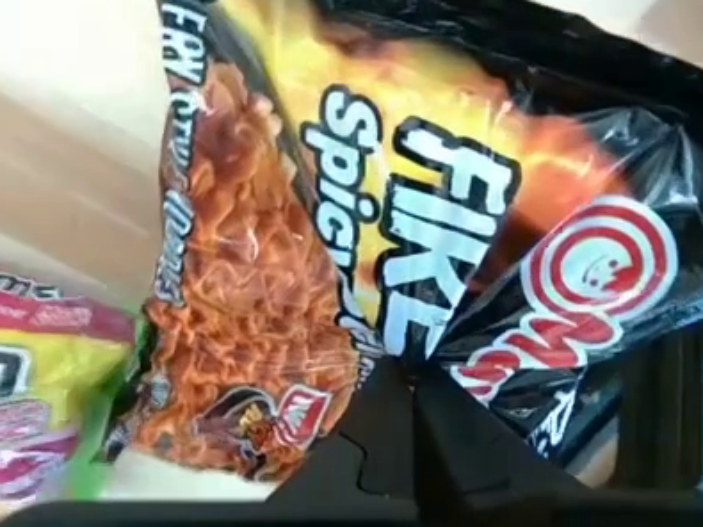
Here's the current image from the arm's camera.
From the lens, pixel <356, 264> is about 10 centimetres away.
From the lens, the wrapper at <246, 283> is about 11 centimetres away.
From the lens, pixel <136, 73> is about 15 centimetres away.
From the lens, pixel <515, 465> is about 6 centimetres away.
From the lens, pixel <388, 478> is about 6 centimetres away.
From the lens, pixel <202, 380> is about 13 centimetres away.
